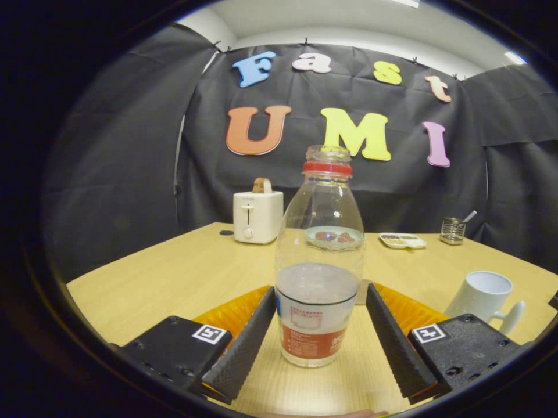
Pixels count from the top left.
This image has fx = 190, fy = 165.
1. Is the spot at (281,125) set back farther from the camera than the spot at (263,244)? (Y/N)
Y.
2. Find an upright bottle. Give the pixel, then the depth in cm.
(319,261), 10.4 centimetres
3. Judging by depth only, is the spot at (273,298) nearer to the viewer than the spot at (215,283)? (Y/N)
Y.
